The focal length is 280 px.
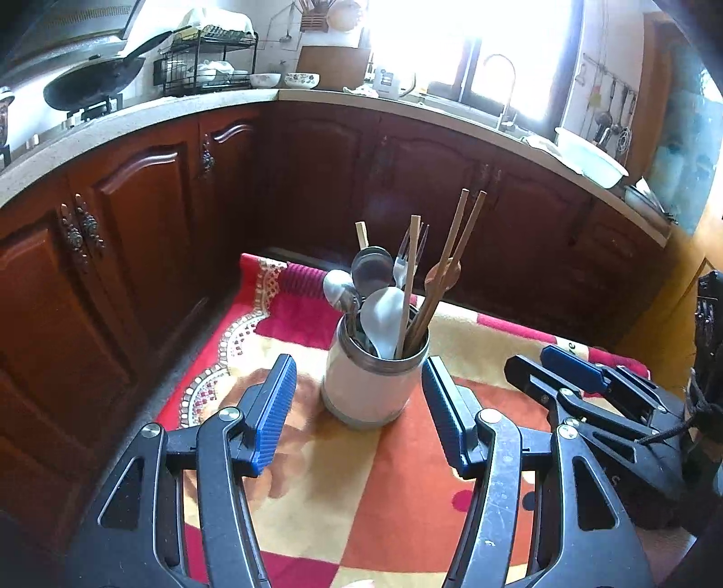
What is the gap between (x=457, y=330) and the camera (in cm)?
37.6

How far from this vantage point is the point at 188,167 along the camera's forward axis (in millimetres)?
589

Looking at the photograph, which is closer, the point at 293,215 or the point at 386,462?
the point at 386,462

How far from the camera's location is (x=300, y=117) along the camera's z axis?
0.84 m

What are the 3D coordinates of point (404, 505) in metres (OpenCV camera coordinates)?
(0.049, 0.221, 0.231)

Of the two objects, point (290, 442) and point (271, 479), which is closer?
point (271, 479)

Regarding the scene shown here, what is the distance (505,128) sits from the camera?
0.96 m

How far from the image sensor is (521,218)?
85.5 centimetres

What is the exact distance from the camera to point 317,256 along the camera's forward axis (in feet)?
4.07

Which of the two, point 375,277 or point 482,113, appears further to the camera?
point 482,113

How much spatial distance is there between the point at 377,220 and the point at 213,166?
0.62 meters

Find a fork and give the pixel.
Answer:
[400,267]

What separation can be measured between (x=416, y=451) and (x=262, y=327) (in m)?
0.26

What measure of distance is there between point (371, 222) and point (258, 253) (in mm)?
528

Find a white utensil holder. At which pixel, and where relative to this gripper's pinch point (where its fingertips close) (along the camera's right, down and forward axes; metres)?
[368,389], offset (0.010, 0.050, 0.113)

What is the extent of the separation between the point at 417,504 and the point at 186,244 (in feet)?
2.72

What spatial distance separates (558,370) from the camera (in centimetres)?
15.6

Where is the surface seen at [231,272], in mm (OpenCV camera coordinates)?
(-497, -94, 1015)

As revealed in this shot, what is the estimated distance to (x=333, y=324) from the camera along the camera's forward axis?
385mm
